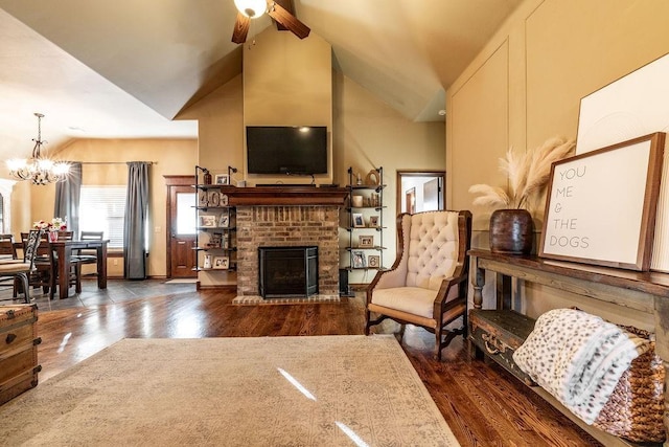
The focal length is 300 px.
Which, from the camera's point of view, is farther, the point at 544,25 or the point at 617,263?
the point at 544,25

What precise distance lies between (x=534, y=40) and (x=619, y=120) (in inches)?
41.5

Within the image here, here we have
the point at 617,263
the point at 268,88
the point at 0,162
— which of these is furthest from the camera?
the point at 0,162

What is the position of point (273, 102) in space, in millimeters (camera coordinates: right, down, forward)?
(-951, -1885, 4629)

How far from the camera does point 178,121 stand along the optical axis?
527 centimetres

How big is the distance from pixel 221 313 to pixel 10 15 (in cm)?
348

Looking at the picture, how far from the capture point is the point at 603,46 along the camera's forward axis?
1.60 meters

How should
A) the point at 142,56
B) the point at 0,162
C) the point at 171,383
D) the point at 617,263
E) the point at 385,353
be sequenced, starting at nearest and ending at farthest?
1. the point at 617,263
2. the point at 171,383
3. the point at 385,353
4. the point at 142,56
5. the point at 0,162

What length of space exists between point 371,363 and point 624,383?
139cm

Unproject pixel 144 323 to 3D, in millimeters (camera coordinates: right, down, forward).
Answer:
(-2042, 1080, 3205)

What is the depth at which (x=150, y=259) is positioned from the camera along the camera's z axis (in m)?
6.29

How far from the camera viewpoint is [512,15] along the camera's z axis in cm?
237

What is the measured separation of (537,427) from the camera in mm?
1509

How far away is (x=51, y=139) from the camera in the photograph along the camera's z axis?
19.2 feet

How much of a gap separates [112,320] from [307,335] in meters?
2.27

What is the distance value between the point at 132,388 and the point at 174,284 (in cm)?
412

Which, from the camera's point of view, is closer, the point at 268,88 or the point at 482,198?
the point at 482,198

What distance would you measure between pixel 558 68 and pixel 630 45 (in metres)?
0.49

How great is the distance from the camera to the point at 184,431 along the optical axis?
1466 millimetres

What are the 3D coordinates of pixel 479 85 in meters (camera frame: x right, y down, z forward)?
(1.42, -1.36, 2.93)

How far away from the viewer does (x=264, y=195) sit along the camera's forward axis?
4305 mm

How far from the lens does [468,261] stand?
2.53 metres

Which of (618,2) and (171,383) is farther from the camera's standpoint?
(171,383)
